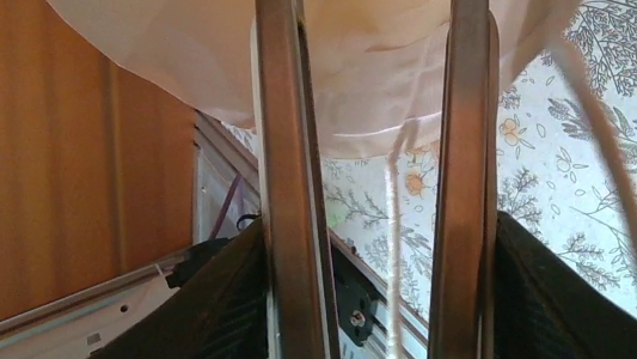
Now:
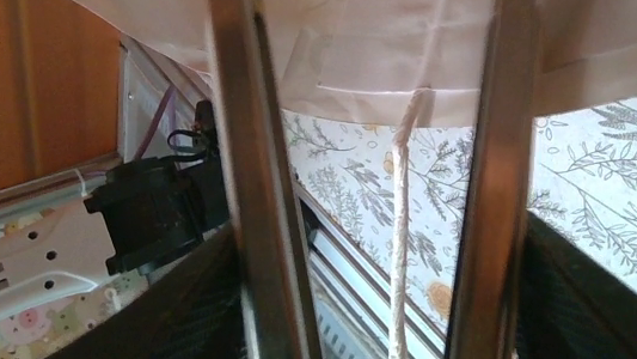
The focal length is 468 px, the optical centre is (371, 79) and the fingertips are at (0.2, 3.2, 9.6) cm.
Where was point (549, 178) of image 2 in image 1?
[581, 221]
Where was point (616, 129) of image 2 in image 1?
[631, 165]
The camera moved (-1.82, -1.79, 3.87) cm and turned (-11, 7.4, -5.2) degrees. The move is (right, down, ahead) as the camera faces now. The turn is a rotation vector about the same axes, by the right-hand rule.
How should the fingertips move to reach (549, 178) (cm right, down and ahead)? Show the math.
Same point in image 1: (581, 221)
Lens distortion: small
With the camera's turn undone = (581, 221) rotated by (11, -7.4, 5.2) degrees = (497, 137)
Parallax in x = 497 − 549 = -52 px
Pixels from centre = 497 − 371 = 126 px
Depth = (focal length × move right − pixels from centre × move ahead) ÷ parallax = (468 × (-1.82) − 126 × 3.87) ÷ (-52) = (-851.76 − 487.62) ÷ (-52) = -1339.38 ÷ (-52) = 25.8 cm
Right of the camera = (x − centre x) × depth ÷ focal length = (549 − 371) × 25.8 ÷ 468 = 9.8 cm
Down from the camera = (y − centre y) × depth ÷ focal length = (178 − 79) × 25.8 ÷ 468 = 5.5 cm
Offset = (right, down, depth) − fingertips = (9.8, 5.5, 25.8) − (0.2, 3.2, 9.6) = (9.6, 2.3, 16.2) cm
Between the fingers? no
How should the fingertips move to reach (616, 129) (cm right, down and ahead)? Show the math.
Same point in image 1: (631, 165)
Lens distortion: small
With the camera's turn undone = (631, 165) rotated by (11, -7.4, 5.2) degrees = (548, 91)
Parallax in x = 548 − 616 = -68 px
Pixels from centre = 548 − 371 = 177 px
Depth = (focal length × move right − pixels from centre × move ahead) ÷ parallax = (468 × (-1.82) − 177 × 3.87) ÷ (-68) = (-851.76 − 684.99) ÷ (-68) = -1536.75 ÷ (-68) = 22.6 cm
Right of the camera ≈ 12.0 cm
Down from the camera ≈ 2.4 cm
Offset = (right, down, depth) − fingertips = (12.0, 2.4, 22.6) − (0.2, 3.2, 9.6) = (11.8, -0.8, 13.0) cm
Between the fingers? no
